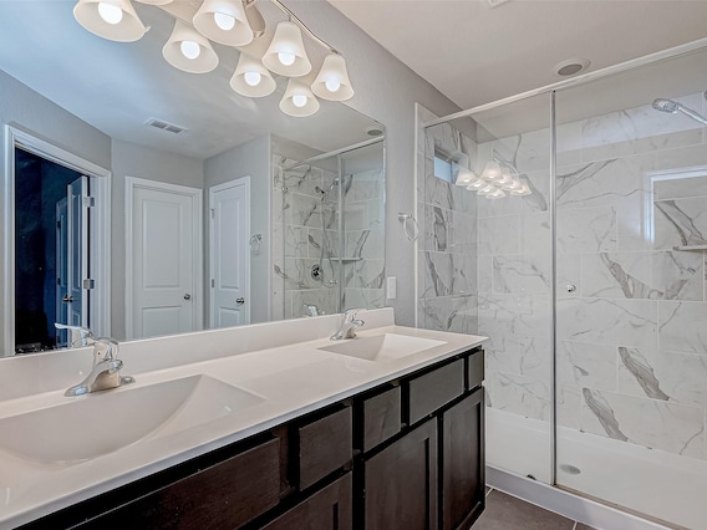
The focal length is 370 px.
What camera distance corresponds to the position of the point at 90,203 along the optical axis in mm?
1025

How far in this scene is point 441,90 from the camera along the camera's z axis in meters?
2.48

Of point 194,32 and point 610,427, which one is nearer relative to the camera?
point 194,32

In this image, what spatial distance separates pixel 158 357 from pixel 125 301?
192mm

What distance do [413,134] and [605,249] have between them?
62.1 inches

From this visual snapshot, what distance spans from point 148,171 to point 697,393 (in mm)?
3111

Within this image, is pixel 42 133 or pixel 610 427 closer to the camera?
pixel 42 133

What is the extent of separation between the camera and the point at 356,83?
1.86 meters

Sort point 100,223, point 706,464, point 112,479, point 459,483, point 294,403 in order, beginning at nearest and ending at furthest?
point 112,479 → point 294,403 → point 100,223 → point 459,483 → point 706,464

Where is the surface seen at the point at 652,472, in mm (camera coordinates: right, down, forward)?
(1756, 1214, 2125)

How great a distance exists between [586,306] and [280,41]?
2.56m

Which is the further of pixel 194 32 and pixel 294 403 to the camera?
pixel 194 32

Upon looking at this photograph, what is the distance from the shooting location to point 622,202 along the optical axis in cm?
247

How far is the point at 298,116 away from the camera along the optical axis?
5.25 ft

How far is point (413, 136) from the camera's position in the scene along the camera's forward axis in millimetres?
2238

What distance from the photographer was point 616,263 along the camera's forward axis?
250 centimetres

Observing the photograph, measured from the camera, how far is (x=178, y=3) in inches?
45.4

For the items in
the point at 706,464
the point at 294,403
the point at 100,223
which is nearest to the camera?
the point at 294,403

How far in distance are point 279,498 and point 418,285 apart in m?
1.59

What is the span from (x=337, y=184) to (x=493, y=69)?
1.30m

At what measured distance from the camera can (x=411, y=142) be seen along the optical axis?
2.22 meters

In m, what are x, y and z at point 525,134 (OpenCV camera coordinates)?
(1.28, -0.96, 2.70)

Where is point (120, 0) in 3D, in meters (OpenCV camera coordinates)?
(-0.63, -0.72, 1.01)
